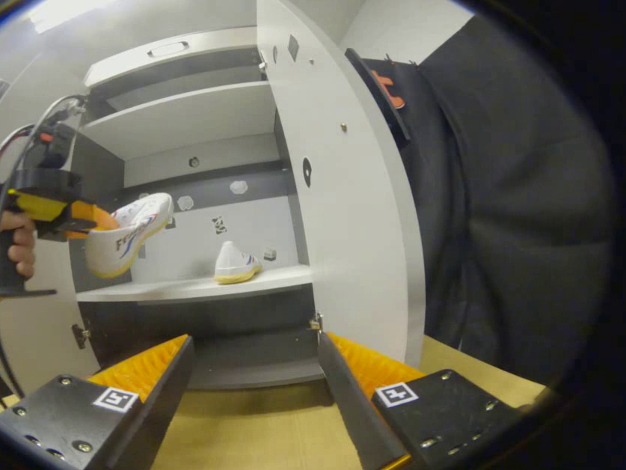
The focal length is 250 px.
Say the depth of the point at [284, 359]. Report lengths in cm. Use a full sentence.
The camera sees the point at [284, 359] at a depth of 39.0 cm.

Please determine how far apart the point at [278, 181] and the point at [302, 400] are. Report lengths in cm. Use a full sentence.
The real-world distance between the point at [278, 181] and the point at [302, 400] is approximately 63.6 cm.

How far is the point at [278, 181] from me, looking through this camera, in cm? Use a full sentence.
The estimated depth of the point at [278, 181] from the camera is 66.8 cm.

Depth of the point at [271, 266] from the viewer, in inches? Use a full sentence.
The depth of the point at [271, 266] is 25.4 in.

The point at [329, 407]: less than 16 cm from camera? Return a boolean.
false

